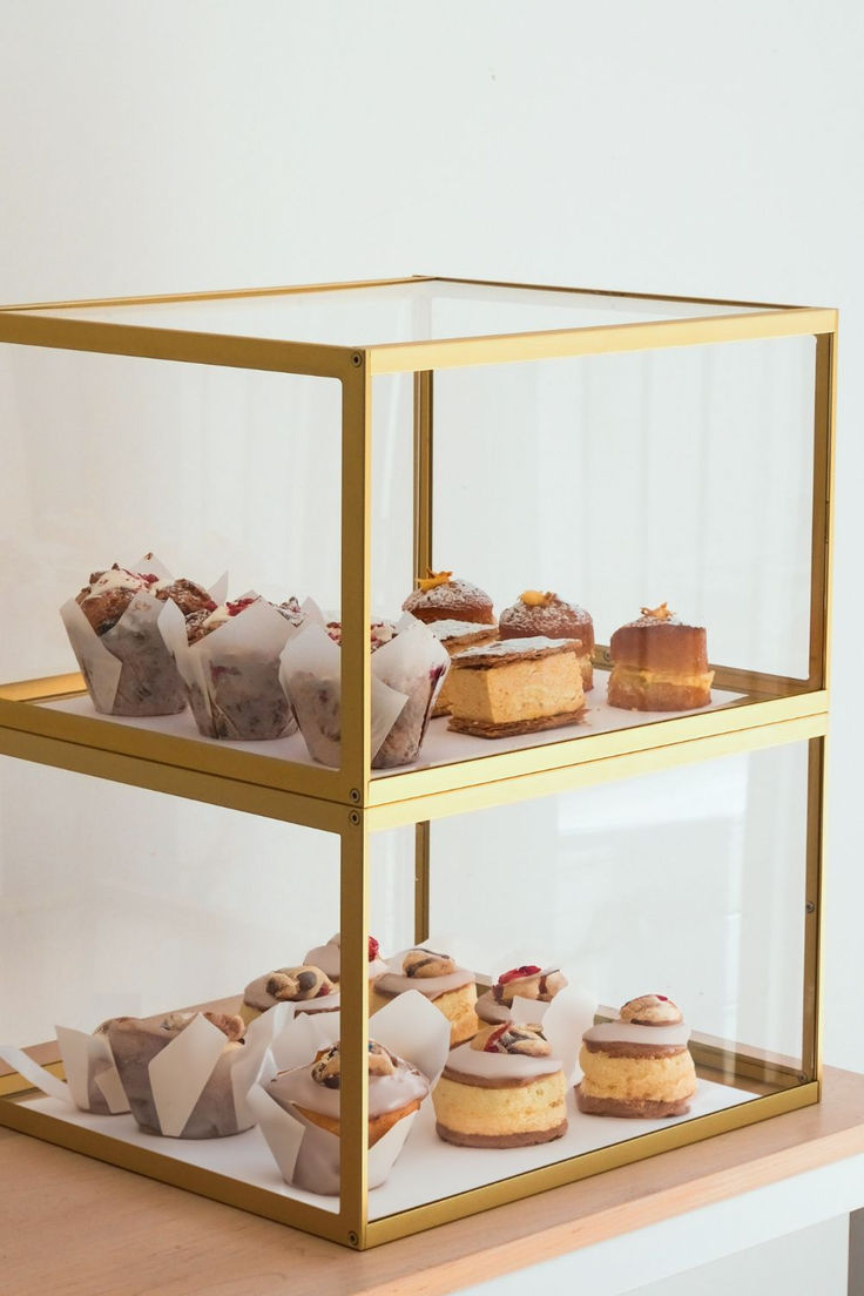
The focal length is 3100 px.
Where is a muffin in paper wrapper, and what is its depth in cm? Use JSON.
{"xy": [321, 1145], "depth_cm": 157.7}
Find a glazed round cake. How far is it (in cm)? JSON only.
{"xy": [501, 1091], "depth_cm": 164.7}
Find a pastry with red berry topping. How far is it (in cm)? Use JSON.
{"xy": [129, 638], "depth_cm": 166.4}
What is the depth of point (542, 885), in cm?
169.3
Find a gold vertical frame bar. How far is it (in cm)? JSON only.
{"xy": [352, 818], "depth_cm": 153.0}
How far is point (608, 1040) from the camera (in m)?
1.71
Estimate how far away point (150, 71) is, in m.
2.02
